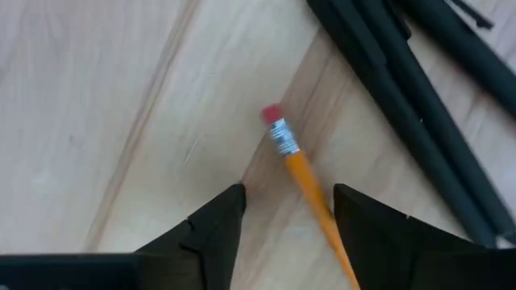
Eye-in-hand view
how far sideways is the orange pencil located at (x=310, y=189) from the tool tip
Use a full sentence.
The left/right gap between the gripper fingers and the orange pencil located at (x=310, y=189) measures 5 mm to the right.
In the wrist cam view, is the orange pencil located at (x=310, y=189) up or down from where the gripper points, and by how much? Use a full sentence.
In end-effector coordinates, the vertical delta from the gripper's pointing axis to the orange pencil located at (x=310, y=189) is 18 mm up.
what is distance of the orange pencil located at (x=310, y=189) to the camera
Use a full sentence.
The orange pencil located at (x=310, y=189) appears at a camera distance of 75 mm.
